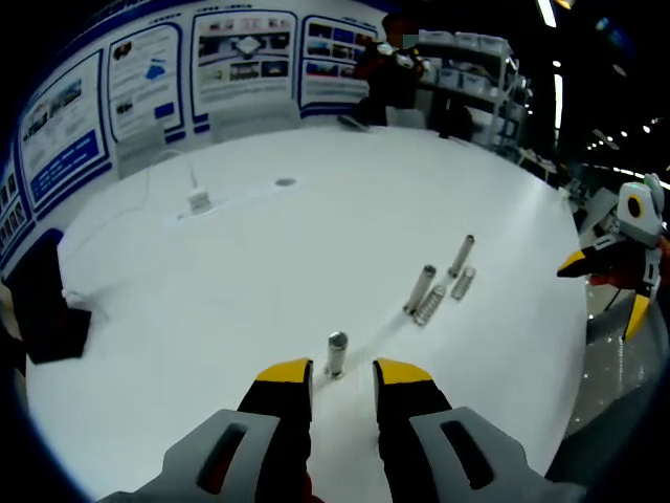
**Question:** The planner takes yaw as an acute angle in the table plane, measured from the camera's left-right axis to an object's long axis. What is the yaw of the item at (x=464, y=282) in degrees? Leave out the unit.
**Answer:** 46

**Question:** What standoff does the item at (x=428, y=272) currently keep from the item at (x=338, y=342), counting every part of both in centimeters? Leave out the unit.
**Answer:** 8.5

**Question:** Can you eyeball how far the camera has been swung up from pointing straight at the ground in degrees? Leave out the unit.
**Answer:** 49

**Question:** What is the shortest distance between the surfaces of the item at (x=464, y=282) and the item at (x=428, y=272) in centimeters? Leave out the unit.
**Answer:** 5.2

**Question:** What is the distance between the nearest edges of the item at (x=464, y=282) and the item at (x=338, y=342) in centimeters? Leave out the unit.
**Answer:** 14.5

